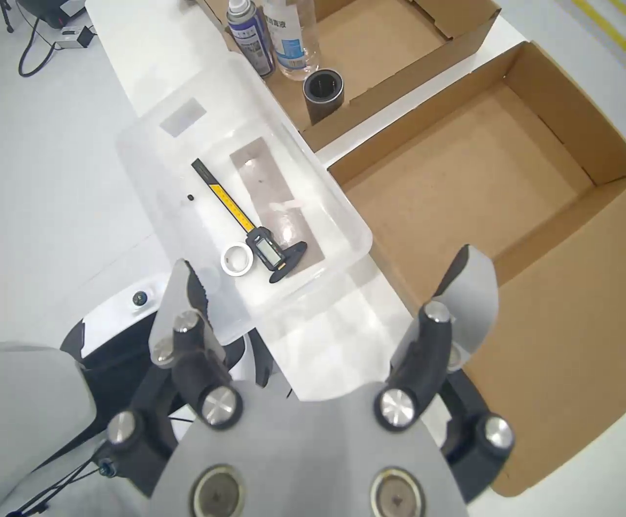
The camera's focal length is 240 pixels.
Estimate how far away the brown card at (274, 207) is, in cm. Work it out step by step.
Physical size ≈ 6.0 cm
Endpoints: (258, 216), (294, 197)
Size in pixels = √((294 − 258)² + (216 − 197)²) = 41 px
Depth = focal length × physical size / size in pixels = 240 × 6.0 / 41 = 35.1 cm
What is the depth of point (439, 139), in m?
0.32
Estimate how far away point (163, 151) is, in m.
0.34
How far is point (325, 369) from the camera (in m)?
0.31
